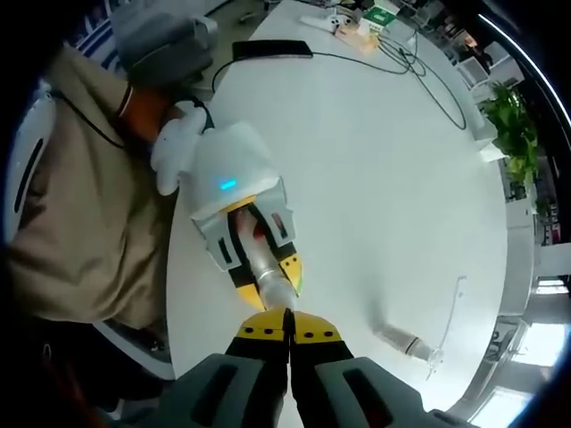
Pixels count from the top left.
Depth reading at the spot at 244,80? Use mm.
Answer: approximately 250 mm
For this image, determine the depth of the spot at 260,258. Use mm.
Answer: approximately 220 mm
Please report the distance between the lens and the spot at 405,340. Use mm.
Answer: approximately 181 mm
